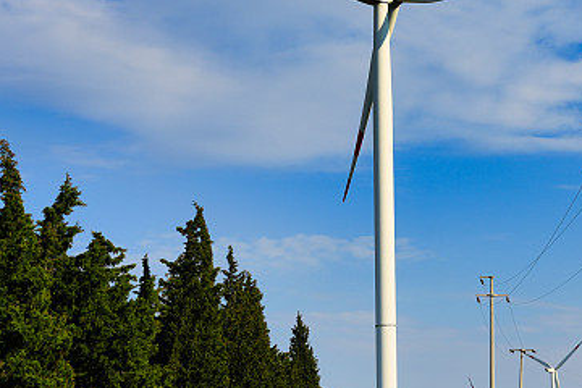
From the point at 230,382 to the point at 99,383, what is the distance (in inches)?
865

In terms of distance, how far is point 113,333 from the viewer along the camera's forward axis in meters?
41.7

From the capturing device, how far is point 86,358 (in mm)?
40839

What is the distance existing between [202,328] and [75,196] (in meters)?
22.5

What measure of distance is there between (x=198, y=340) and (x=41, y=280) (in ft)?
86.0

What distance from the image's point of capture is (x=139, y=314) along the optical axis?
47103mm

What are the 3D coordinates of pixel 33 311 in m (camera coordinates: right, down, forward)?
(-8.79, 4.02, 31.47)

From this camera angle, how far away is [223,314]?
6205 cm

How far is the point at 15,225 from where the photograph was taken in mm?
31923

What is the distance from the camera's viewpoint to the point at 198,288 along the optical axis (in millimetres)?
58083

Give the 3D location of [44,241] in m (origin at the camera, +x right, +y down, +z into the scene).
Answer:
(-9.67, 1.85, 35.95)

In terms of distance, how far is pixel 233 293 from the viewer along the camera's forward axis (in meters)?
71.7

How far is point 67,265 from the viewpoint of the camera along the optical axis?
38.3 meters

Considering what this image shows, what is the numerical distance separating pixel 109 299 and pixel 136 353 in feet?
12.9

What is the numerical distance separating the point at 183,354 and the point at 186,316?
2.43 m

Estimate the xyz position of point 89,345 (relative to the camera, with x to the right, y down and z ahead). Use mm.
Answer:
(-8914, 6796, 40715)

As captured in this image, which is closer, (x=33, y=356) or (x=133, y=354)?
(x=33, y=356)

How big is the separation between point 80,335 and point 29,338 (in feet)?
24.5

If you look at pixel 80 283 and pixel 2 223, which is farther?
pixel 80 283

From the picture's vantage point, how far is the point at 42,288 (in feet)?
105
